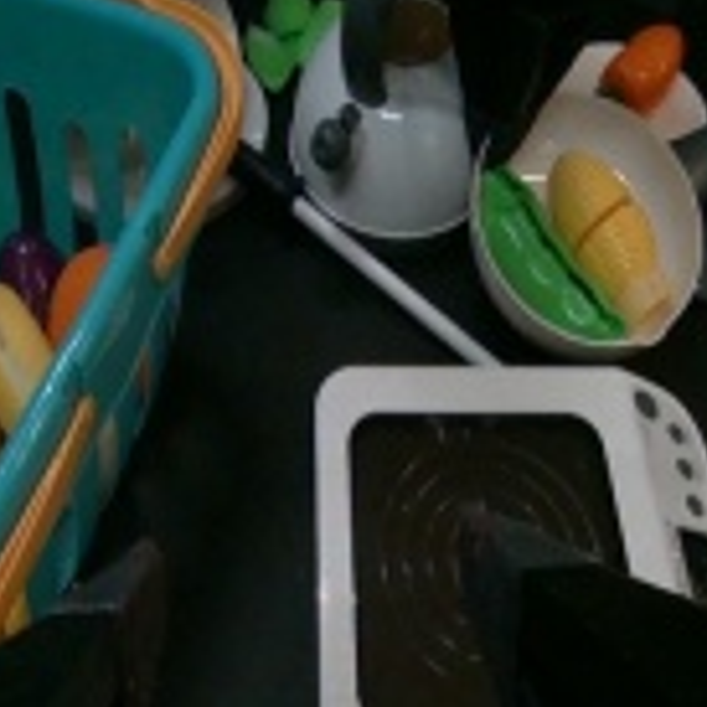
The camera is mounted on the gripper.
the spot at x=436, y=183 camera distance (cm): 43.9
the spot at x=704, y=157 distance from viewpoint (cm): 45.9
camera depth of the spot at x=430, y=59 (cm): 42.6
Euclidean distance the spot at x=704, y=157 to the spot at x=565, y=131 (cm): 7.6
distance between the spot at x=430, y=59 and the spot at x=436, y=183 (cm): 4.7
